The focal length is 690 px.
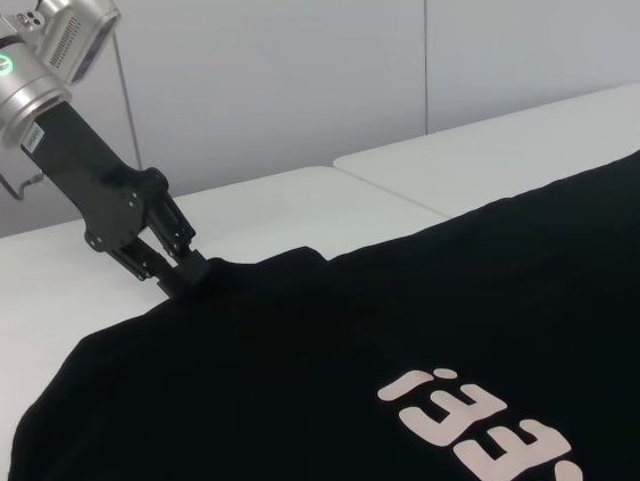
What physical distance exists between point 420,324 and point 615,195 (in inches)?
11.85

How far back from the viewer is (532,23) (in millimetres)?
971

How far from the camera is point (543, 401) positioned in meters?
0.38

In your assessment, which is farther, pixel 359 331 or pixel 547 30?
pixel 547 30

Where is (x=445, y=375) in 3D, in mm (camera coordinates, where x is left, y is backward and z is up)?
(-74, -408, -80)

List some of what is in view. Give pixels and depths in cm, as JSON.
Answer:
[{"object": "black shirt", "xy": [401, 337], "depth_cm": 44.9}]

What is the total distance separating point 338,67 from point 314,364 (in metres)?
0.55

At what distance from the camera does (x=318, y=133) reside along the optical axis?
2.962 ft

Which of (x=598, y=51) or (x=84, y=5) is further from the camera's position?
(x=598, y=51)

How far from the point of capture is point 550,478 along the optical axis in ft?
1.07

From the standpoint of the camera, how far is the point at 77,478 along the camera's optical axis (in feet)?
1.13

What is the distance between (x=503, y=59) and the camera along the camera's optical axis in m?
0.97

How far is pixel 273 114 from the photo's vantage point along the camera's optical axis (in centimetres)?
86.9

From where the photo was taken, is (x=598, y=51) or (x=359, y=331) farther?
(x=598, y=51)

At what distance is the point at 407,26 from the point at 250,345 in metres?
0.59

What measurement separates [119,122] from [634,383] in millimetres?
617

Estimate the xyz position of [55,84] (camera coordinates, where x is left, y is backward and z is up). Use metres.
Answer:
(0.177, -0.463, 0.104)

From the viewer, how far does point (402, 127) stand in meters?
0.95
